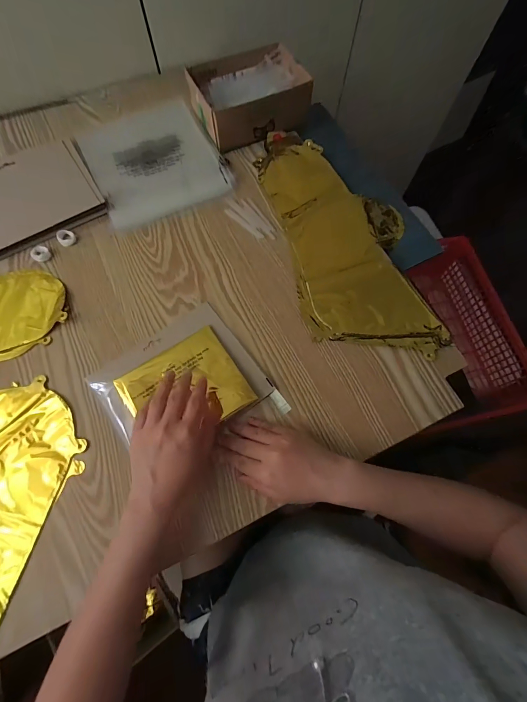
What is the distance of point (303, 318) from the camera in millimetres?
455

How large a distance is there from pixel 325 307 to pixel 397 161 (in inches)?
11.84

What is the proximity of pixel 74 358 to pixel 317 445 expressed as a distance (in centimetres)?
34.1

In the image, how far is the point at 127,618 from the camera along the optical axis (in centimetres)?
28.7

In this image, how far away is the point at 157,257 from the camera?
490mm

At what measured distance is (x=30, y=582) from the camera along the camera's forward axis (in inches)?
13.60

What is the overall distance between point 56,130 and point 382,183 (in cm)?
58.9

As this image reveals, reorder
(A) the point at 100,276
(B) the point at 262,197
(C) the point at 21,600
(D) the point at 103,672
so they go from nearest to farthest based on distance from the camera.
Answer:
(D) the point at 103,672 → (C) the point at 21,600 → (A) the point at 100,276 → (B) the point at 262,197

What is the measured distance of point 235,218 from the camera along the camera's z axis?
51.4 centimetres

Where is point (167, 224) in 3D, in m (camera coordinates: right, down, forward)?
(-0.154, -0.204, 0.510)

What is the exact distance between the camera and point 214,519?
14.39 inches

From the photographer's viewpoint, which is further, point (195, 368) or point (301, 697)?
point (195, 368)

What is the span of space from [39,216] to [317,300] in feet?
1.519

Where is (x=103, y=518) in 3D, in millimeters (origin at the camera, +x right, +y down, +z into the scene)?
(-182, 191, 362)

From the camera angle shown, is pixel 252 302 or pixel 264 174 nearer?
pixel 252 302

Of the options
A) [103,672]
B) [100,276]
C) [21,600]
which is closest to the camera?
[103,672]

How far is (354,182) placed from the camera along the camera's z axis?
61.3cm

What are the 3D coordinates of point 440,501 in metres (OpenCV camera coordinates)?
(0.191, 0.162, 0.342)

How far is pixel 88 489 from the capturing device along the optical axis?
0.374m

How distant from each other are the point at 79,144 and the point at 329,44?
0.460 meters

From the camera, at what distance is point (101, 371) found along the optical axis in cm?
42.3

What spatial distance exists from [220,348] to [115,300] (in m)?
0.177

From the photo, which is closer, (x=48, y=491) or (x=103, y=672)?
(x=103, y=672)
